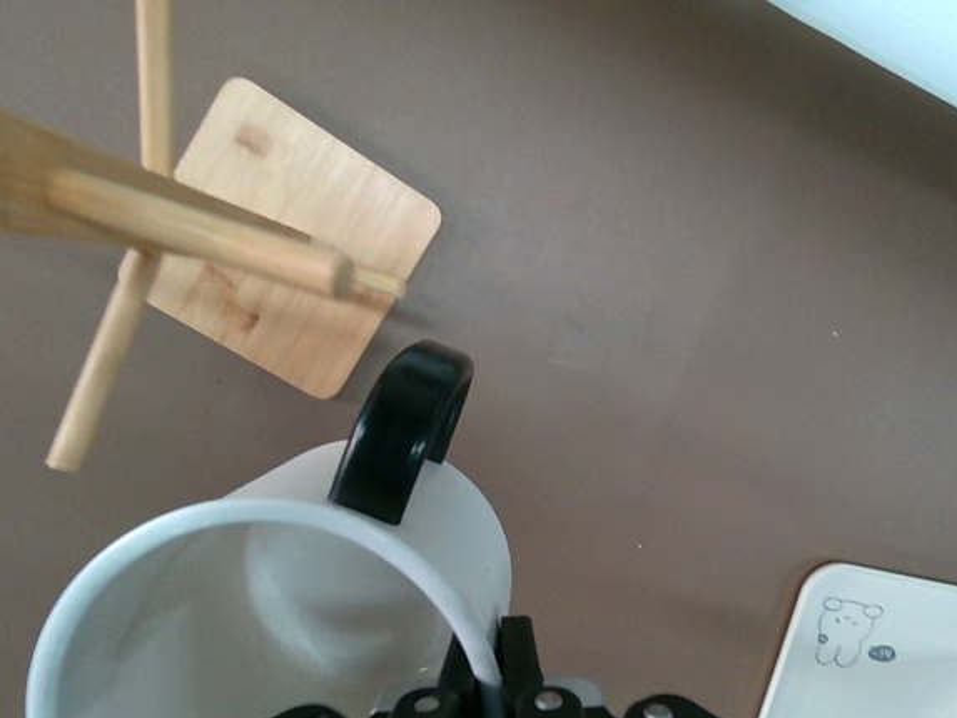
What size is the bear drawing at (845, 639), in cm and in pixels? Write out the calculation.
Actual size ≈ 5.9 cm
Opposite edges: (841, 665), (853, 602)
Apparent size = √((853 - 841)² + (665 - 602)²) = 64 px
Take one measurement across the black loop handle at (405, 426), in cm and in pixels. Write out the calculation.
Actual size ≈ 3.9 cm
Opposite edges: (370, 515), (438, 344)
Apparent size = √((438 - 370)² + (515 - 344)²) = 184 px
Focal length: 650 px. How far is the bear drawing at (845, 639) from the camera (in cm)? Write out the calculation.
Depth = focal length × actual size / apparent size = 650 × 5.9 / 64 = 59.9 cm
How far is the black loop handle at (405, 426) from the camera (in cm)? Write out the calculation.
Depth = focal length × actual size / apparent size = 650 × 3.9 / 184 = 13.8 cm
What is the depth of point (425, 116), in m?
0.442
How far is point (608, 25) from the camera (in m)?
0.448
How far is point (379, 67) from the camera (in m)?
0.432
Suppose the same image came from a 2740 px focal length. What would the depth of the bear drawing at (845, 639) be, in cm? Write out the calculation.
Depth = focal length × actual size / apparent size = 2740 × 5.9 / 64 = 252.6 cm
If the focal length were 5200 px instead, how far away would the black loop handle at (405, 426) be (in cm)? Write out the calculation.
Depth = focal length × actual size / apparent size = 5200 × 3.9 / 184 = 110.2 cm
